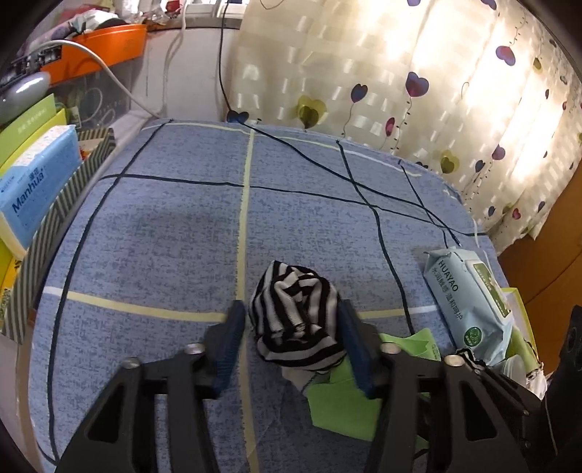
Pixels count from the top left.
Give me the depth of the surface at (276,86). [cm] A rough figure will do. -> 33 centimeters
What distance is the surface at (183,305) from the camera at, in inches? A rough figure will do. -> 6 inches
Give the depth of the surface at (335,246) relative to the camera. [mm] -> 237 millimeters
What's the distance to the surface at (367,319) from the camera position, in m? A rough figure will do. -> 0.19 meters
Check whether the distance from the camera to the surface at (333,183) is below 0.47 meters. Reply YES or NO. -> YES
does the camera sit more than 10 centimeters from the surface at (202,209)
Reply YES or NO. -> YES
